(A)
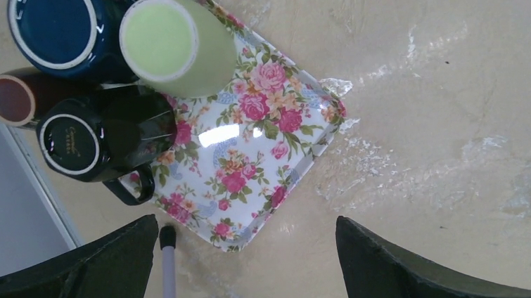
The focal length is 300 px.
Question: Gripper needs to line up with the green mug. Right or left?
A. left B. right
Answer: A

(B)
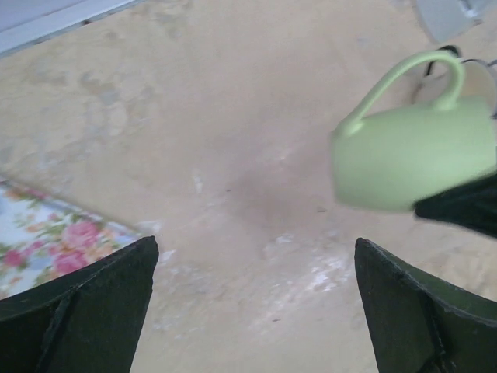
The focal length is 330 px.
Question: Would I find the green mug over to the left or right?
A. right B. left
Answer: A

